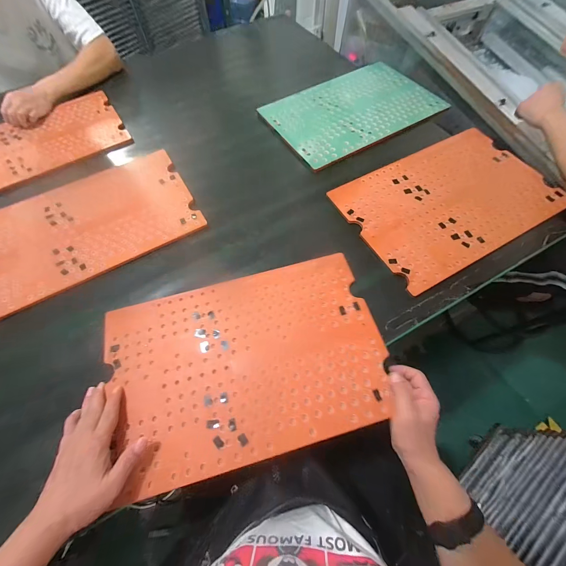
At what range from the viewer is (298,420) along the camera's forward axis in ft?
1.193

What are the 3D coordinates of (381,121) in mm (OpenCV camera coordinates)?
(249, -408, 653)

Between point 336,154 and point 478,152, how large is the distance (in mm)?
321

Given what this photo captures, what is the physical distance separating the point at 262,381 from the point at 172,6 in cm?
248.5

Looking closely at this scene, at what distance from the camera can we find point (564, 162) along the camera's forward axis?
0.575 meters

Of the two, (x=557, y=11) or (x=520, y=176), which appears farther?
(x=557, y=11)

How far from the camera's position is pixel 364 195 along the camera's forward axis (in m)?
0.546

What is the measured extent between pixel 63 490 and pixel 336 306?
416mm

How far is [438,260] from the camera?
18.68 inches

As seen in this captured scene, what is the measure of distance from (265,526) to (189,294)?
351mm

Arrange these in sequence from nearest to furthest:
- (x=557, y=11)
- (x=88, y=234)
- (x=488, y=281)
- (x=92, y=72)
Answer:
(x=488, y=281) < (x=88, y=234) < (x=92, y=72) < (x=557, y=11)

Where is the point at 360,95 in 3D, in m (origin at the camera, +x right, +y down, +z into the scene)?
(0.211, -0.506, 0.699)

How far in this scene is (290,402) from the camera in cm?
37.5

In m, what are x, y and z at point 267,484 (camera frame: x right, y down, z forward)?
(-0.024, 0.305, 0.391)

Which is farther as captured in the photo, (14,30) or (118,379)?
(14,30)

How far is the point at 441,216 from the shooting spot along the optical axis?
51.7cm

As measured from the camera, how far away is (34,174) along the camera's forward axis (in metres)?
0.630

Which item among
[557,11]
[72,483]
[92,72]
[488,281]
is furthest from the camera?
[557,11]

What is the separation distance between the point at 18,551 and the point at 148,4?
248.6cm

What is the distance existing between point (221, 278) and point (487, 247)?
0.500 m

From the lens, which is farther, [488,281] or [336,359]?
[488,281]

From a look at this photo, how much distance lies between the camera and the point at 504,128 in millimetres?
608

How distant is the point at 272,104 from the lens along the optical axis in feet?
2.300
